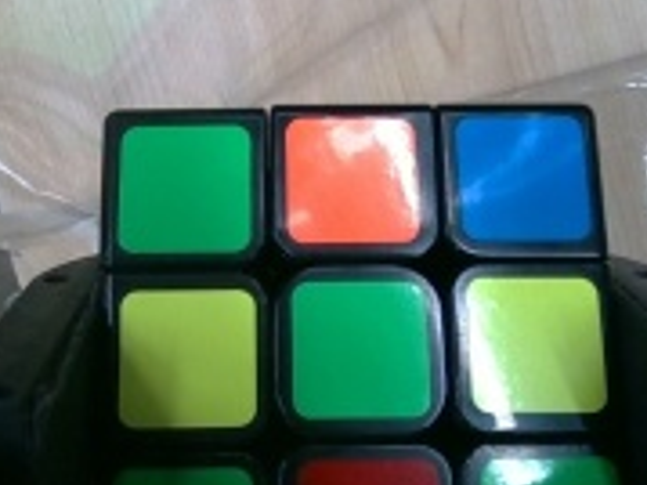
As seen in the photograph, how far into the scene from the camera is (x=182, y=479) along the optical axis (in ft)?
0.274

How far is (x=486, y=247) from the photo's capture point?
3.63 inches

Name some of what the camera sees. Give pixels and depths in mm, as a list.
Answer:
- puzzle cube (356, 367): 87 mm

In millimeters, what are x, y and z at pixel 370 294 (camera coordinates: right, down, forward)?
(5, 6, 90)

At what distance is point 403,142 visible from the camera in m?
0.095

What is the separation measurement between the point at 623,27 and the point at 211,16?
0.330ft

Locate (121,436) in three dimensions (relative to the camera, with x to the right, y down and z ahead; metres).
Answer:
(-0.022, 0.021, 0.084)

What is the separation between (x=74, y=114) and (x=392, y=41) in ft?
0.279

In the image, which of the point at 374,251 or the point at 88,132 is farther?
the point at 88,132

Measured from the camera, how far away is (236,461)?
84mm

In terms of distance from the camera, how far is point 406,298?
90 millimetres

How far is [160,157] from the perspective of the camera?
93 mm

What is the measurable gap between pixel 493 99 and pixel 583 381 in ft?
0.391

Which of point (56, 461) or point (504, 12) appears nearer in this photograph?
point (56, 461)

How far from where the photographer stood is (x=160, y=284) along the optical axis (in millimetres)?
89

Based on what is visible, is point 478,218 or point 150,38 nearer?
point 478,218

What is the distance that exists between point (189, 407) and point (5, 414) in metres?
0.024

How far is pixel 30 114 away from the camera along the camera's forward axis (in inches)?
8.11
